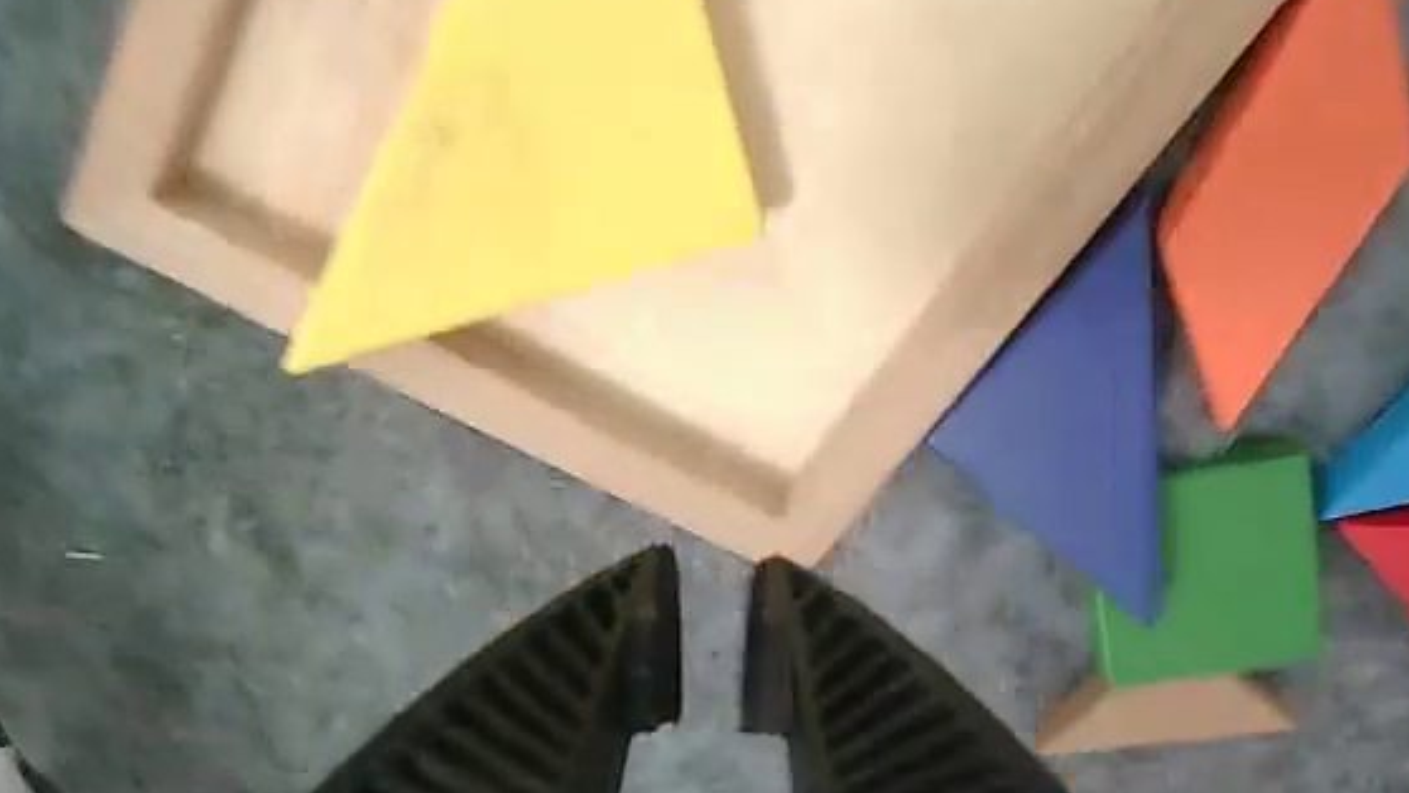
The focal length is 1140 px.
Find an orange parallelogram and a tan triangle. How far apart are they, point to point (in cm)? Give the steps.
Orange parallelogram: pixel (1289, 155), depth: about 14.8 cm
Tan triangle: pixel (1165, 708), depth: about 19.8 cm
Difference across the image: about 8.5 cm
Depth difference = 19.8 - 14.8 = 5.0 cm
Straight-line distance = sqrt(difference across the image^2 + depth difference^2) = sqrt(8.5^2 + 5.0^2) = 9.9 cm
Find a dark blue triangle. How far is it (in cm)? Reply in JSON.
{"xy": [1087, 410], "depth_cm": 16.6}
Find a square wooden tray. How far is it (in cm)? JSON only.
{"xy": [1006, 208], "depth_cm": 15.7}
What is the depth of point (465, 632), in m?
0.202
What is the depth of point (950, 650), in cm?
20.4
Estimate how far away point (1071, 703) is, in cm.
20.6
